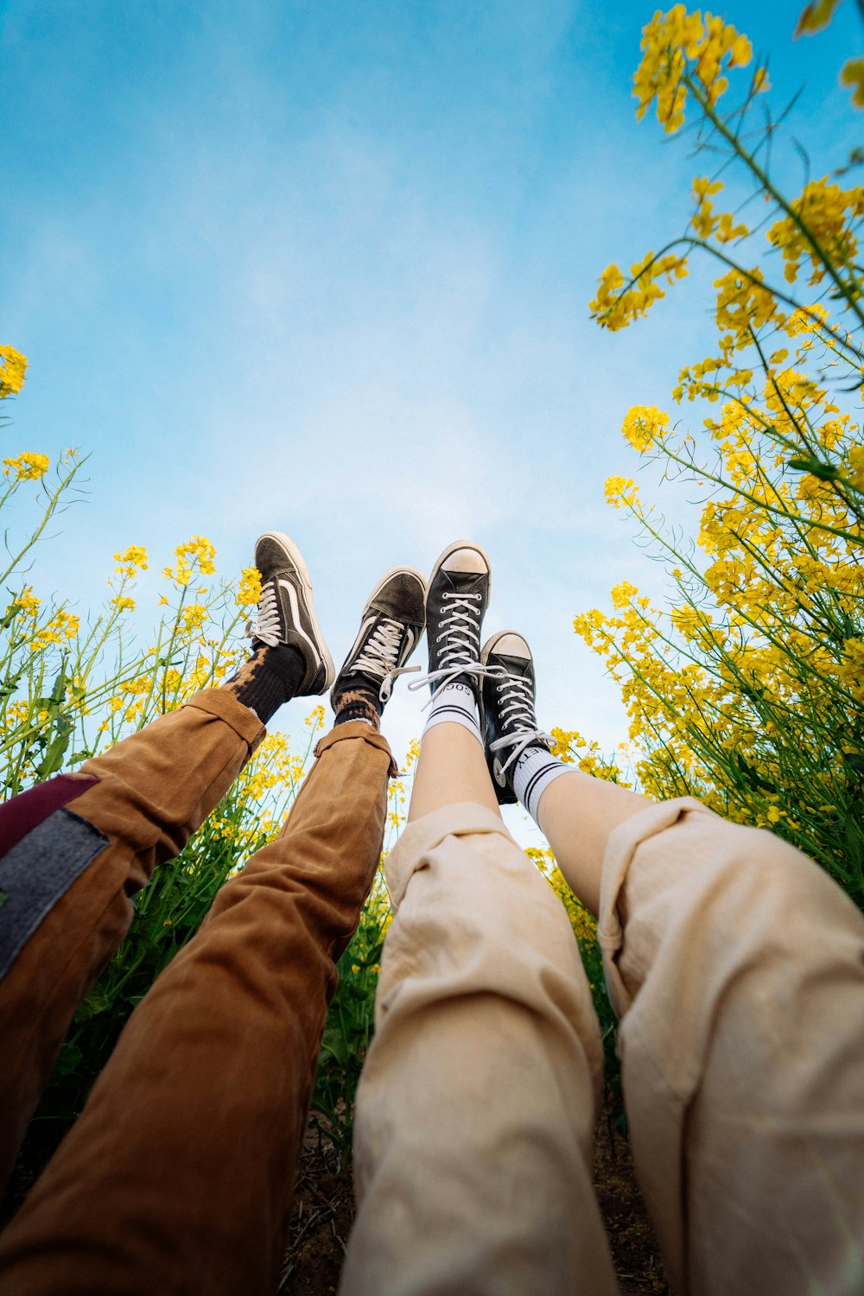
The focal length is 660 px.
Measured from the camera, the ribbed sock cuff seen at 269,679 is 791 millimetres away.
Between the point at 212,1069 and the black suede sneaker seen at 289,611, the more distant from the lens is the black suede sneaker seen at 289,611.
The direct distance between the black and white sneaker seen at 509,709 and the ribbed sock cuff seen at 269,679 works out to 326 millimetres.
Along the camera's viewing axis, the black high-top sneaker seen at 456,619 is 981 millimetres out.
Depth-wise, of the point at 454,1011 and the black and white sneaker seen at 509,709, the nearer is the point at 454,1011.
